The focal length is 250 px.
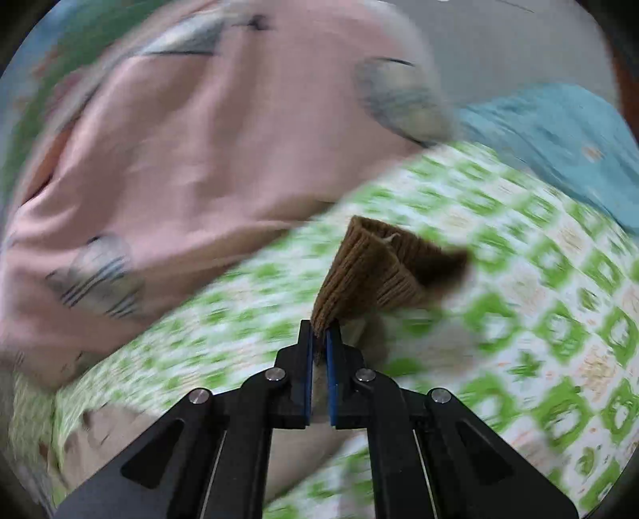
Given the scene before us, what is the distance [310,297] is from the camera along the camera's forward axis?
22.7 cm

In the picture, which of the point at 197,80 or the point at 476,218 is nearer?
the point at 476,218

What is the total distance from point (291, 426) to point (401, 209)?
9.02 inches

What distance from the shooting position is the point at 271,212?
0.299 m

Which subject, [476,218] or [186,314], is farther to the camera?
[186,314]

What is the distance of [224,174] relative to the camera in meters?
0.281

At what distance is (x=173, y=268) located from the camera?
0.297 m

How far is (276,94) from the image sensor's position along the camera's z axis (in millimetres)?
255

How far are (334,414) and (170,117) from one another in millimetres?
358

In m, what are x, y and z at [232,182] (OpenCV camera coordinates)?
(-0.106, -0.102, 0.286)

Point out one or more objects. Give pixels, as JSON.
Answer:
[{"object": "sheet", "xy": [539, 339]}, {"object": "blue cloth", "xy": [559, 131]}]

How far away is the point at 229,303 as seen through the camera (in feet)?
0.928

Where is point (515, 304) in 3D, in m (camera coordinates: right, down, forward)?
(0.138, 0.028, 0.129)

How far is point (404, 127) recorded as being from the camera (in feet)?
0.948

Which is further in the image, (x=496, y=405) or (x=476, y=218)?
(x=476, y=218)

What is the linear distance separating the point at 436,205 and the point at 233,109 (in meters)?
0.265

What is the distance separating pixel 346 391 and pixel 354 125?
1.007 feet

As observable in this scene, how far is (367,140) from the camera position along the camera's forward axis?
0.291 meters
